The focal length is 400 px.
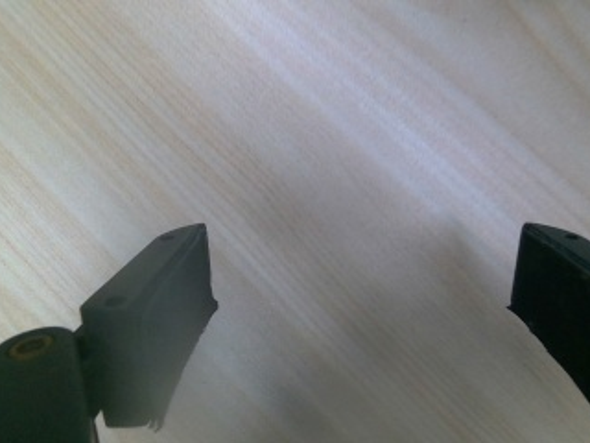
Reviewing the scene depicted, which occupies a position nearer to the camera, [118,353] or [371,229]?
[118,353]

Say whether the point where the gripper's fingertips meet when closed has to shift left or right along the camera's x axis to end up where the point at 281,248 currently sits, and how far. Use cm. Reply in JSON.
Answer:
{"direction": "left", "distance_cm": 2.2}

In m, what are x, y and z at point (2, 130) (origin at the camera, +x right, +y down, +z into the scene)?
(-0.097, -0.030, 0.140)

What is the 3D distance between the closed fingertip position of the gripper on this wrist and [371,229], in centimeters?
1.7

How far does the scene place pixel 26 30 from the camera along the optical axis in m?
0.137

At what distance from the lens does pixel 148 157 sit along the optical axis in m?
0.134

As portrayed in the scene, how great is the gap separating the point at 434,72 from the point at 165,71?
8.6cm

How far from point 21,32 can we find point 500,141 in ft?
0.520

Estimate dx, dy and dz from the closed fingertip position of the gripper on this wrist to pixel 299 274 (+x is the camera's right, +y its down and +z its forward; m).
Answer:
(-0.016, 0.011, 0.019)

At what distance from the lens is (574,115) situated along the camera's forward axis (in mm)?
117

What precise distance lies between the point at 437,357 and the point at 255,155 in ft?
0.288

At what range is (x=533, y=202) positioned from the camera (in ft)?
0.393

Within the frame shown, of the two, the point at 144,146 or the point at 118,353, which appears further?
the point at 144,146

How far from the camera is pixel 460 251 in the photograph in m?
0.124

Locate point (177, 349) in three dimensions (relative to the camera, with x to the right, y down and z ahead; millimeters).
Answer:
(-23, 25, 81)

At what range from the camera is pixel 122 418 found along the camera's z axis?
70mm

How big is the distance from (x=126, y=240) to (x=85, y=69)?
0.057 metres

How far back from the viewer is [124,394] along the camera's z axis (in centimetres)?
6.9

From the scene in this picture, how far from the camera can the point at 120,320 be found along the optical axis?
0.066 metres

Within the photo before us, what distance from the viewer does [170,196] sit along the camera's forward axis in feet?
0.441

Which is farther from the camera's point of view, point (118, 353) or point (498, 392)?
point (498, 392)

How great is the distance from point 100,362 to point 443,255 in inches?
3.86

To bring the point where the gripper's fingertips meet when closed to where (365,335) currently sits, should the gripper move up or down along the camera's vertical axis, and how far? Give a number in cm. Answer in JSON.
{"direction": "down", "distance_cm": 3.0}

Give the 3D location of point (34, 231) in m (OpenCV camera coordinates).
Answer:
(-0.087, 0.003, 0.141)
